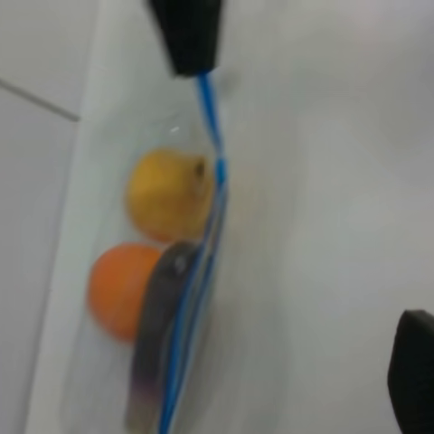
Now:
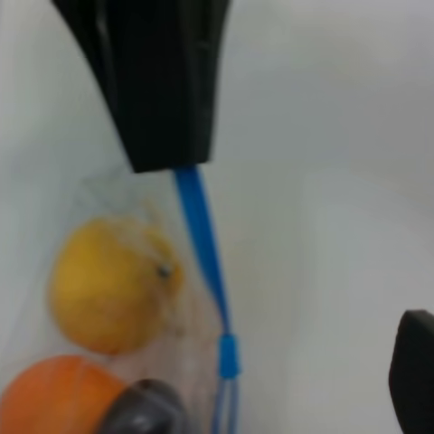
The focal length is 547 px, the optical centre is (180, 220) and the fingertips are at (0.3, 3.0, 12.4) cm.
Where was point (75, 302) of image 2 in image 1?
[142, 197]
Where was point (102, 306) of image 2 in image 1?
[159, 199]
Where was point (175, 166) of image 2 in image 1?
[199, 73]
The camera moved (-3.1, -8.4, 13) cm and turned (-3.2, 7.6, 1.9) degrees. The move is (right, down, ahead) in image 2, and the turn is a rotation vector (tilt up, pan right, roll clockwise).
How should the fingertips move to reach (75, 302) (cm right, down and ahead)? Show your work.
In image 1: (142, 197)
Lens distortion: small
With the camera's turn undone = (142, 197) rotated by (3.2, -7.6, -1.9) degrees = (66, 168)
Parallax in y = 168 - 302 = -134 px
Pixels from centre = 168 - 220 = -52 px
Depth = (focal length * move down - pixels from centre * move ahead) / parallax = (547 * (-8.4) - (-52) * 13) / (-134) = (-4594.8 - (-676)) / (-134) = -3918.8 / (-134) = 29.2 cm
Right of the camera = (x - centre x) * depth / focal length = (75 - 180) * 29.2 / 547 = -5.6 cm
Down from the camera = (y - centre y) * depth / focal length = (302 - 220) * 29.2 / 547 = 4.4 cm
From the fingertips = (right, down, depth) - fingertips = (-5.6, 4.4, 29.2) - (0.3, 3.0, 12.4) = (-5.9, 1.4, 16.8) cm
Between the fingers? no
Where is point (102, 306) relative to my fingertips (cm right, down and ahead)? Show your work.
In image 1: (159, 199)
Lens distortion: small
With the camera's turn undone = (159, 199) rotated by (3.2, -7.6, -1.9) degrees = (84, 170)
Parallax in y = 170 - 306 = -136 px
Pixels from centre = 170 - 220 = -50 px
Depth = (focal length * move down - pixels from centre * move ahead) / parallax = (547 * (-8.4) - (-50) * 13) / (-136) = (-4594.8 - (-650)) / (-136) = -3944.8 / (-136) = 29.0 cm
Right of the camera = (x - centre x) * depth / focal length = (102 - 180) * 29.0 / 547 = -4.1 cm
Down from the camera = (y - centre y) * depth / focal length = (306 - 220) * 29.0 / 547 = 4.6 cm
From the fingertips = (right, down, depth) - fingertips = (-4.1, 4.6, 29.0) - (0.3, 3.0, 12.4) = (-4.4, 1.6, 16.6) cm
Between the fingers? no
